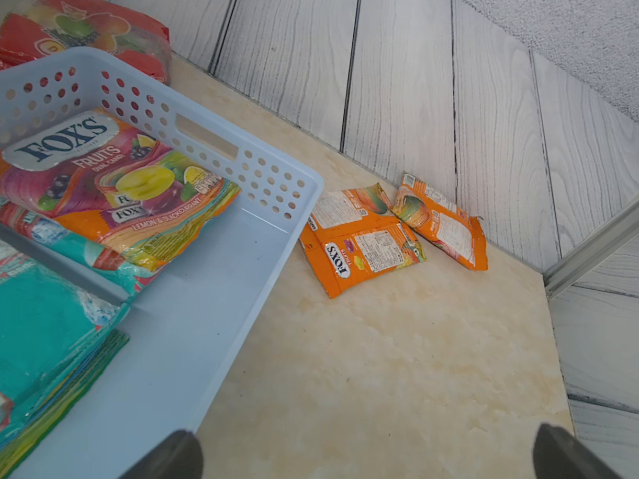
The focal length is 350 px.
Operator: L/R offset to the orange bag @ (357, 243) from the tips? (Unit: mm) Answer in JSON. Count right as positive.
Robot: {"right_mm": -18}
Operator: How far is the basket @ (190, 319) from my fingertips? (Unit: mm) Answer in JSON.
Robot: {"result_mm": 250}
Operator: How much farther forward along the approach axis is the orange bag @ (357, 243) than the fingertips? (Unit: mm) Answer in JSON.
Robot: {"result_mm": 317}
